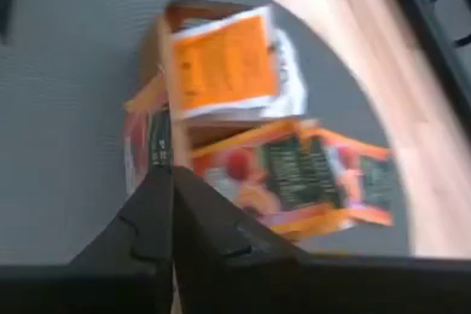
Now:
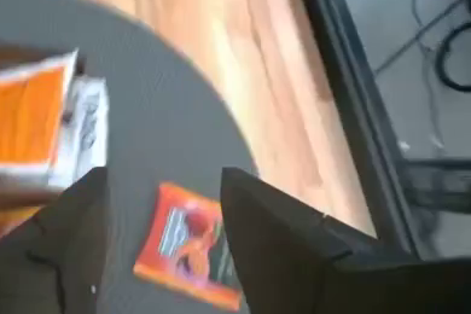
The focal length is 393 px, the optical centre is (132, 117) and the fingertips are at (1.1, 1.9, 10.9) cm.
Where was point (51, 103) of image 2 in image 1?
[258, 48]
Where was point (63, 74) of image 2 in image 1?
[260, 23]
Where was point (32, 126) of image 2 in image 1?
[242, 68]
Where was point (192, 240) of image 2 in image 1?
[346, 172]
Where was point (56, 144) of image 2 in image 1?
[275, 80]
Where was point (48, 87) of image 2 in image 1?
[249, 35]
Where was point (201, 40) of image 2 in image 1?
[304, 1]
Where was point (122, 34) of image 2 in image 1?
out of view
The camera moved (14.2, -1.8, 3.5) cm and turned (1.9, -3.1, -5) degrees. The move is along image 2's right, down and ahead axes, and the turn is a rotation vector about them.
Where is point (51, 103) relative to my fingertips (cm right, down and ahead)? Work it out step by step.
In image 1: (258, 48)
Lens distortion: small
Without the rotation = (258, 48) rotated by (-1.9, 3.1, 5) degrees = (286, 72)
Disparity in x = 286 − 51 = 235 px
Pixels from centre = 286 − 132 = 154 px
Depth = (focal length × move right − pixels from centre × move ahead) / disparity = (393 × 14.2 − 154 × 3.5) / 235 = (5580.6 − 539) / 235 = 5041.6 / 235 = 21.5 cm
Right of the camera = (x − centre x) × depth / focal length = (51 − 132) × 21.5 / 393 = -4.4 cm
Down from the camera = (y − centre y) × depth / focal length = (103 − 117) × 21.5 / 393 = -0.8 cm
Offset = (right, down, depth) − fingertips = (-4.4, -0.8, 21.5) − (1.1, 1.9, 10.9) = (-5.5, -2.7, 10.6) cm
Is that point where the fingertips would close? no
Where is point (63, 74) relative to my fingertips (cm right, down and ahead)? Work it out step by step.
In image 1: (260, 23)
Lens distortion: small
Without the rotation = (260, 23) rotated by (-1.9, 3.1, 5) degrees = (290, 47)
Disparity in x = 290 − 63 = 227 px
Pixels from centre = 290 − 132 = 158 px
Depth = (focal length × move right − pixels from centre × move ahead) / disparity = (393 × 14.2 − 158 × 3.5) / 227 = (5580.6 − 553) / 227 = 5027.6 / 227 = 22.1 cm
Right of the camera = (x − centre x) × depth / focal length = (63 − 132) × 22.1 / 393 = -3.9 cm
Down from the camera = (y − centre y) × depth / focal length = (74 − 117) × 22.1 / 393 = -2.4 cm
Offset = (right, down, depth) − fingertips = (-3.9, -2.4, 22.1) − (1.1, 1.9, 10.9) = (-5.0, -4.3, 11.2) cm
Is that point where the fingertips would close? no
